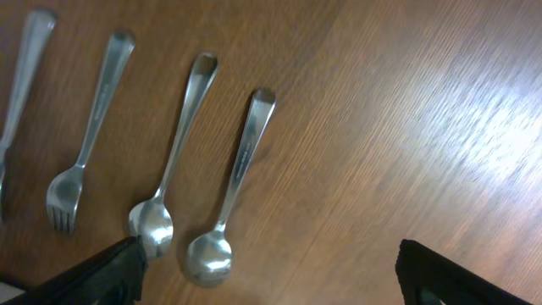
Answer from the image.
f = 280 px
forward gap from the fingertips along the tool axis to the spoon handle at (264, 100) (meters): 0.15
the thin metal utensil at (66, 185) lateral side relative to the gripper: left
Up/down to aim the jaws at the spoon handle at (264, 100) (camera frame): up
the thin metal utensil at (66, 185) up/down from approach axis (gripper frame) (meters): down: 0.06
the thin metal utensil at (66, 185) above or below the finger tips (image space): above
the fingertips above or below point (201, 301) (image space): above
